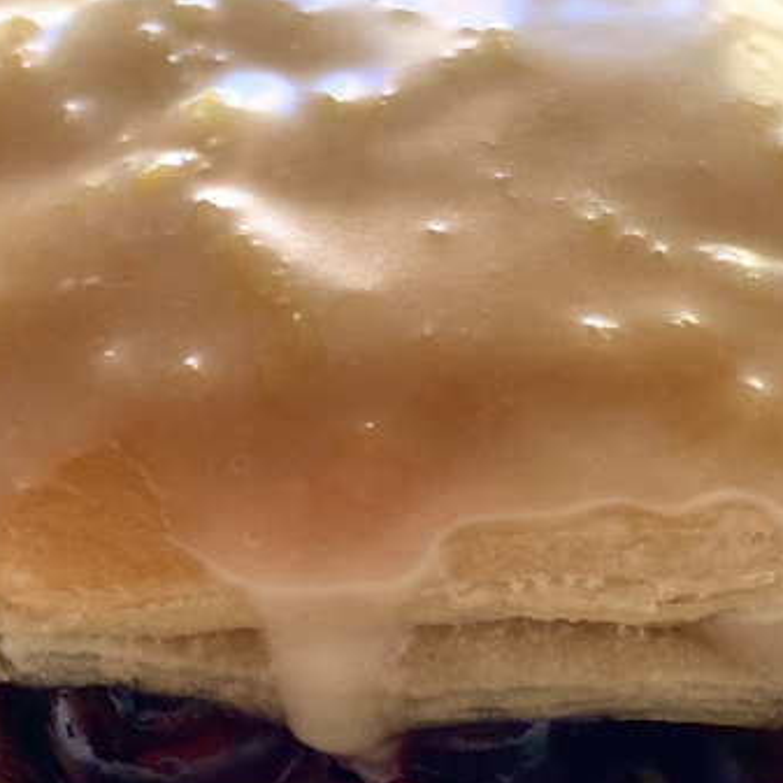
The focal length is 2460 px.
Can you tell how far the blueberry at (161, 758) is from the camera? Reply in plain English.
Looking through the camera, the blueberry at (161, 758) is about 14.3 centimetres away.
